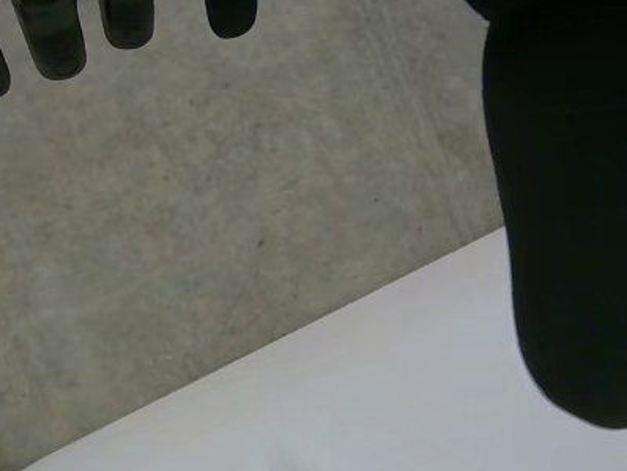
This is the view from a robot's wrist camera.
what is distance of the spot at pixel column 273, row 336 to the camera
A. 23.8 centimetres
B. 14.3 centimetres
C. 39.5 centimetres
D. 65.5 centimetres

D.

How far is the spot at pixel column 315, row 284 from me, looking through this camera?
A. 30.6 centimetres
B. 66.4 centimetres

B.

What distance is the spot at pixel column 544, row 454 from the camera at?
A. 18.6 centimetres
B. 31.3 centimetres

B.

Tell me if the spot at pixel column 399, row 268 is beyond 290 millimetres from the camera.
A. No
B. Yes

B.

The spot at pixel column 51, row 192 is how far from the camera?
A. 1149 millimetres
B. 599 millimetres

B.

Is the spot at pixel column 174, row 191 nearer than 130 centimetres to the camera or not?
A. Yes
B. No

A.

